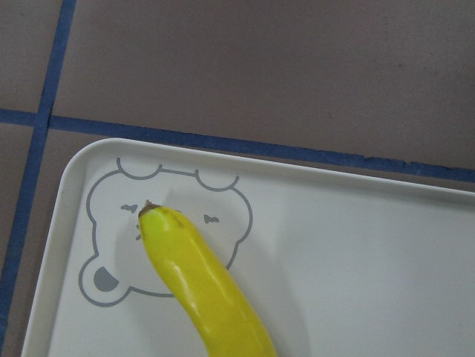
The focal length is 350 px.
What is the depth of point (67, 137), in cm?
24.2
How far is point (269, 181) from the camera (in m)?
0.246
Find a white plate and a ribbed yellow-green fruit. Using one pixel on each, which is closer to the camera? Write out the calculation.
White plate: at (353, 265), depth ≈ 24.1 cm
Ribbed yellow-green fruit: at (231, 330), depth ≈ 19.7 cm
Depths: 19.7 < 24.1
Closer to the camera: ribbed yellow-green fruit
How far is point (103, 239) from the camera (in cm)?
23.2
